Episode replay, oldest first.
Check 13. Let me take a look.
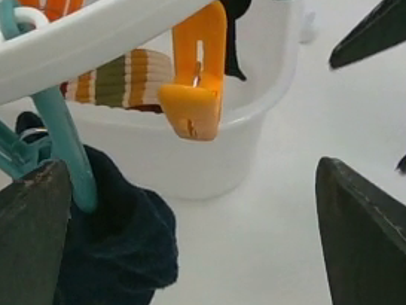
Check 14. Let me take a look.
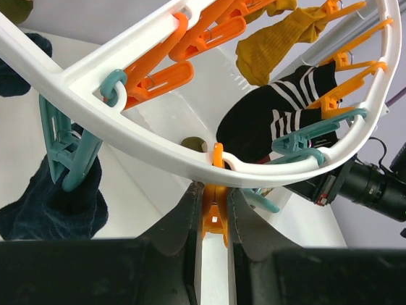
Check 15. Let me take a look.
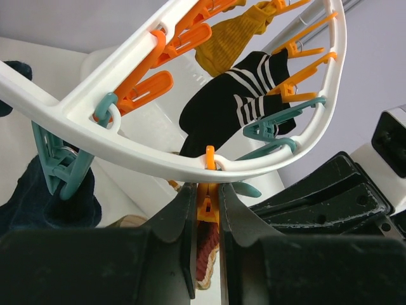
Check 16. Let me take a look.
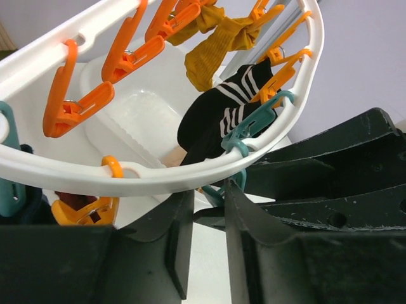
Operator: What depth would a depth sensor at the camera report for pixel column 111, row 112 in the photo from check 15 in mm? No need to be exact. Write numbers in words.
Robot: One hundred four millimetres
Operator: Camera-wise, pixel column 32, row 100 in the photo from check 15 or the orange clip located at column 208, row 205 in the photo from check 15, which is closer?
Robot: Pixel column 32, row 100 in the photo from check 15
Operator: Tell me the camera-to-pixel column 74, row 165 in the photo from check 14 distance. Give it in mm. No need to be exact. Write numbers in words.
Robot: One hundred thirty-eight millimetres
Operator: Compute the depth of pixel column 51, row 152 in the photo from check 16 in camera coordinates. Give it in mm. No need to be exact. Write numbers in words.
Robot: Four hundred forty-six millimetres
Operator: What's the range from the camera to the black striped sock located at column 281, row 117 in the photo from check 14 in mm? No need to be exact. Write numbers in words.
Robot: Two hundred ninety-one millimetres
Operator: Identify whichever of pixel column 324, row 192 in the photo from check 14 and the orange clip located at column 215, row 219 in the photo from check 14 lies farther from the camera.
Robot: Pixel column 324, row 192 in the photo from check 14
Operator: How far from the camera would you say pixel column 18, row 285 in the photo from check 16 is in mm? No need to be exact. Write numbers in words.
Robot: Thirty millimetres
